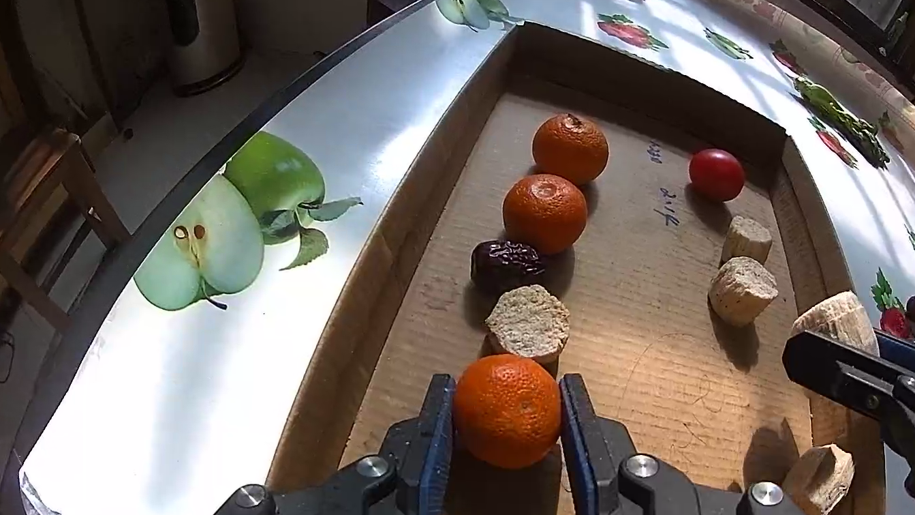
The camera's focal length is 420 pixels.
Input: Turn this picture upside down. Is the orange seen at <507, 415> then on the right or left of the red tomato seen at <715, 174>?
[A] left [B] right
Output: [B]
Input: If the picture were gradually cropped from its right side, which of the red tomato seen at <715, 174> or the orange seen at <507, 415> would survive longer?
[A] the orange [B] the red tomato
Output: [A]
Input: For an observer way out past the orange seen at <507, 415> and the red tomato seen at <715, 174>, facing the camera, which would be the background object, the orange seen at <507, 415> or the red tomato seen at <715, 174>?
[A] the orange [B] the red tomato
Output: [A]
